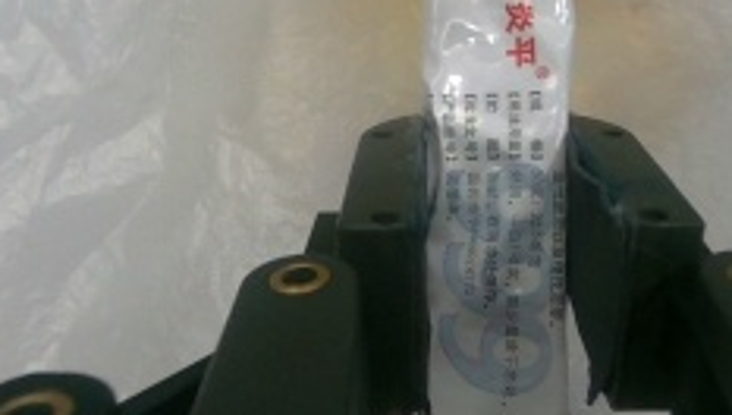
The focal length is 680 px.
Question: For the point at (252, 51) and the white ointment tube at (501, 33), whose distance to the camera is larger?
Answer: the point at (252, 51)

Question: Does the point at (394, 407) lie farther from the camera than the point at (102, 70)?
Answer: no

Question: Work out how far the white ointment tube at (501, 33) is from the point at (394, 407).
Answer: approximately 5.0 centimetres

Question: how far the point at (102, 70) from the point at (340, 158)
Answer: approximately 6.1 centimetres

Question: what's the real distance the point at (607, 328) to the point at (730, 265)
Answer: approximately 1.6 centimetres

